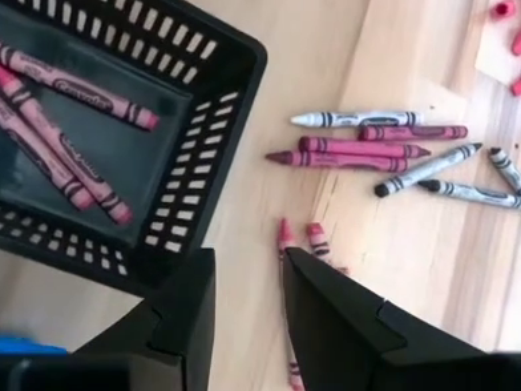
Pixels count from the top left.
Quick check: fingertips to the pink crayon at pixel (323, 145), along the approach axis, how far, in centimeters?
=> 13.7
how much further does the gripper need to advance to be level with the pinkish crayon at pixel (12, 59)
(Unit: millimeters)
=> 101
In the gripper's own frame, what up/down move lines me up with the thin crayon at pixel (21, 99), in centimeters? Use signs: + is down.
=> -2.6
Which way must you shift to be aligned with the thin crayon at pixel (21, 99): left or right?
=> left
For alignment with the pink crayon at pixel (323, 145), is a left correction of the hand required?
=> no
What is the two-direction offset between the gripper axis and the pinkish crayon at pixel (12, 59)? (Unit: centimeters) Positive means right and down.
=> -9.9, -4.3
